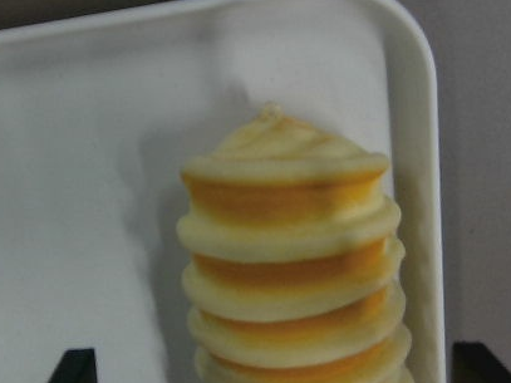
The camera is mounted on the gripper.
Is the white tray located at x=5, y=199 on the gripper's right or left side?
Left
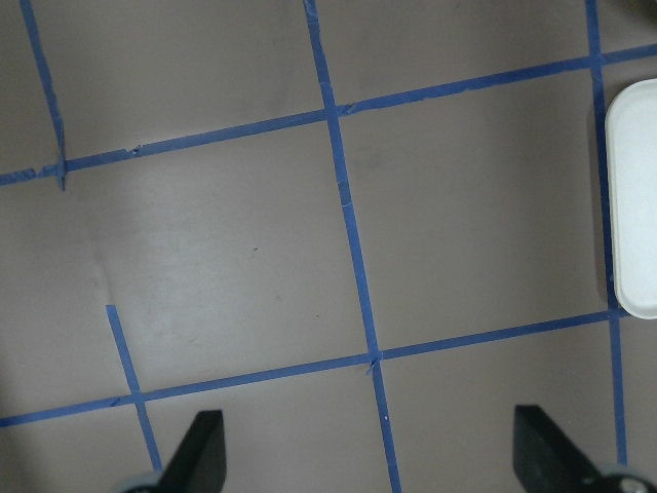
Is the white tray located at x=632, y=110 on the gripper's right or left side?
Right
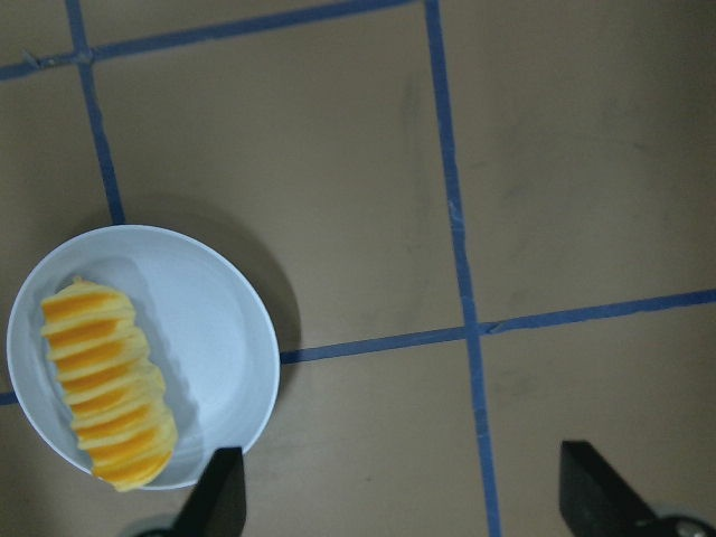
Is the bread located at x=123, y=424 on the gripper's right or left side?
Left
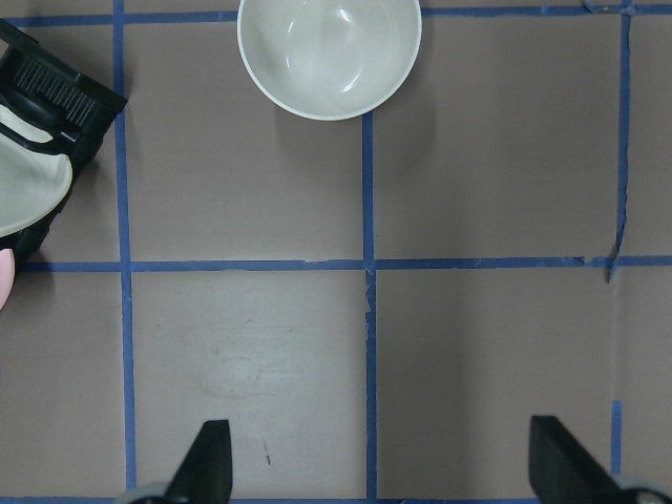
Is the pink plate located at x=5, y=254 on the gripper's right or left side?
Left
